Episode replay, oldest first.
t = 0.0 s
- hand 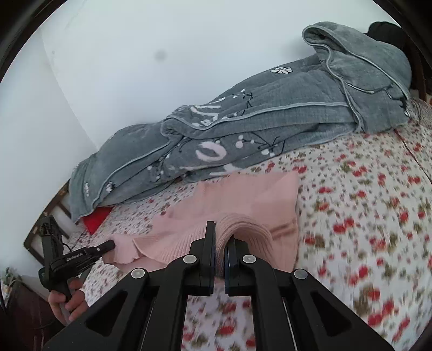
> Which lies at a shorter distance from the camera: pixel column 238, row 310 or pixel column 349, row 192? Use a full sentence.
When pixel column 238, row 310 and pixel column 349, row 192 are compared by distance to the camera, the closer is pixel column 238, row 310.
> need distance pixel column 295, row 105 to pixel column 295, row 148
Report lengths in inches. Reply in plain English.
Straight-line distance, pixel column 295, row 105 to pixel column 295, row 148: 4.8 inches.
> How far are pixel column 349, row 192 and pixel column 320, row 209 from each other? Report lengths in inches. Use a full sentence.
The straight-line distance between pixel column 349, row 192 and pixel column 320, row 209 is 2.8 inches.
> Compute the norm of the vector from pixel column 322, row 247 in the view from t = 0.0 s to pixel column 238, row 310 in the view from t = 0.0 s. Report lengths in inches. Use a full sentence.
As the crow flies, pixel column 322, row 247 in the view from t = 0.0 s to pixel column 238, row 310 in the view from t = 0.0 s is 6.1 inches.
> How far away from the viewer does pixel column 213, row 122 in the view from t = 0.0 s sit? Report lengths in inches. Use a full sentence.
The estimated depth of pixel column 213, row 122 in the view from t = 0.0 s from the camera is 20.1 inches.
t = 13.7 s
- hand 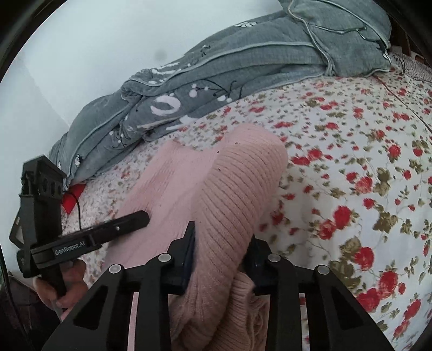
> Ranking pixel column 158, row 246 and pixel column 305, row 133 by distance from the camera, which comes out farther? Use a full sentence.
As for pixel column 158, row 246 and pixel column 305, row 133, the farther away is pixel column 305, row 133.
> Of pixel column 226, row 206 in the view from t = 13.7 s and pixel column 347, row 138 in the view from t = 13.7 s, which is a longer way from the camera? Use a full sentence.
Comparing pixel column 347, row 138 in the view from t = 13.7 s and pixel column 226, row 206 in the view from t = 13.7 s, the more distant object is pixel column 347, row 138 in the view from t = 13.7 s.
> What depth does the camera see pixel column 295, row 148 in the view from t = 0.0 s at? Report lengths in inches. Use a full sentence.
Seen from the camera, pixel column 295, row 148 in the view from t = 0.0 s lies at a depth of 16.8 inches.
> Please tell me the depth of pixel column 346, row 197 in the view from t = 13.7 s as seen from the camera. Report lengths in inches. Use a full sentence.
Measured from the camera, pixel column 346, row 197 in the view from t = 13.7 s is 4.7 inches away.
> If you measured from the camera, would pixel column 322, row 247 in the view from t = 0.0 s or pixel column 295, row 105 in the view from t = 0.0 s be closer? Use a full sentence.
Measured from the camera, the closer of pixel column 322, row 247 in the view from t = 0.0 s and pixel column 295, row 105 in the view from t = 0.0 s is pixel column 322, row 247 in the view from t = 0.0 s.
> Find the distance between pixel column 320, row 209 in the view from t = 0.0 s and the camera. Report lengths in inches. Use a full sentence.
The distance from the camera to pixel column 320, row 209 in the view from t = 0.0 s is 10.3 inches.
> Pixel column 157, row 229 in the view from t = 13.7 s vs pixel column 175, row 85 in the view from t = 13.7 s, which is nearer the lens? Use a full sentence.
In the depth comparison of pixel column 157, row 229 in the view from t = 13.7 s and pixel column 175, row 85 in the view from t = 13.7 s, the closer one is pixel column 157, row 229 in the view from t = 13.7 s.
